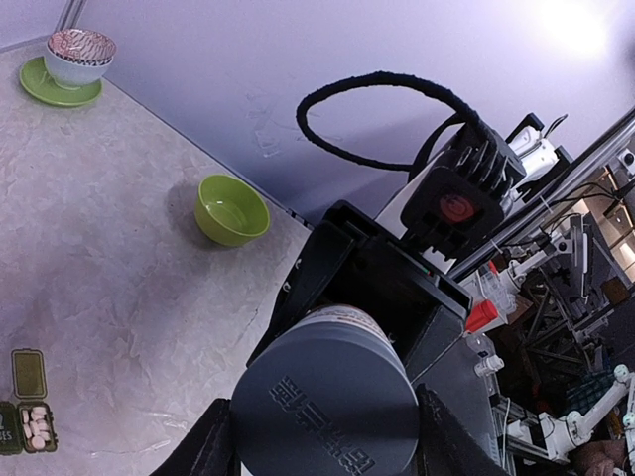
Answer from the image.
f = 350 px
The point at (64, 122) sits 0.393 metres from the camera.
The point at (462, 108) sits 0.137 metres from the camera.
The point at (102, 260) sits 0.332 metres from the camera.
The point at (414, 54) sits 0.527 metres from the camera.
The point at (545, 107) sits 0.537 metres from the camera.
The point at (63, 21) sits 0.492 metres from the camera.
